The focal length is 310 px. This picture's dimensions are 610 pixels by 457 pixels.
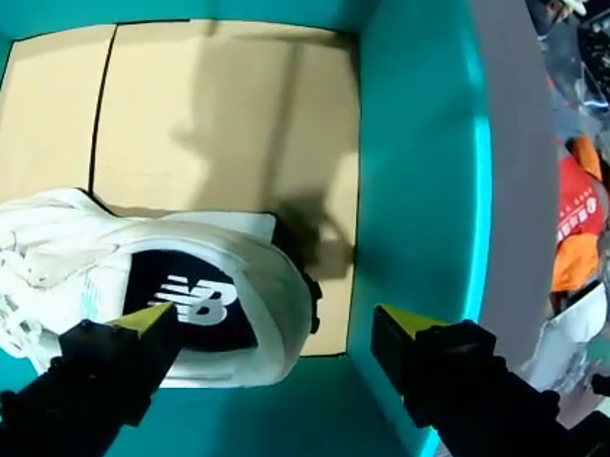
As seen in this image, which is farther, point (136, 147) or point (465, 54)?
point (136, 147)

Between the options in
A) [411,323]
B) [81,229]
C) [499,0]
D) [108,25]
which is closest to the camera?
[411,323]

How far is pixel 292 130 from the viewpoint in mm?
217

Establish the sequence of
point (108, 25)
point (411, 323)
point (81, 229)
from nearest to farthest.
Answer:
point (411, 323), point (81, 229), point (108, 25)

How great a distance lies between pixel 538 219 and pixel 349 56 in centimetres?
27.8

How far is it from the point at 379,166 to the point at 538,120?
0.26 meters

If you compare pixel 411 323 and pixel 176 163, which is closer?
pixel 411 323

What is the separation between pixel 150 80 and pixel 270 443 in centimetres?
25.9

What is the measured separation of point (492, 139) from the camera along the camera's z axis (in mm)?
257

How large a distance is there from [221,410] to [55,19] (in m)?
0.33

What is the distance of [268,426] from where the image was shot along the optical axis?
0.15 m

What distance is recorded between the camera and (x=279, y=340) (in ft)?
0.37

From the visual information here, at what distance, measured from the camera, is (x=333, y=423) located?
15.4cm

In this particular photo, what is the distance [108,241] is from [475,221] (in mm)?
156

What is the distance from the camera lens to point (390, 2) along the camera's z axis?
15.5cm

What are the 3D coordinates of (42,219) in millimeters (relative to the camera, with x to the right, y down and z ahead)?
(-163, 0, 139)

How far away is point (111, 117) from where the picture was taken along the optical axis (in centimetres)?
19.3

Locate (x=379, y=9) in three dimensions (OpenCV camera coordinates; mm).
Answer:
(57, -155, 173)

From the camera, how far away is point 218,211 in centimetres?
21.5

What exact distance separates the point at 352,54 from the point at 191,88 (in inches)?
5.26

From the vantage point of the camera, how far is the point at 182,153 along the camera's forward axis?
206 millimetres

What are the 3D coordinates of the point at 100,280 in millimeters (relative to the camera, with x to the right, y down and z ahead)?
(-94, 27, 117)

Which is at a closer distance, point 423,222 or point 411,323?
point 411,323
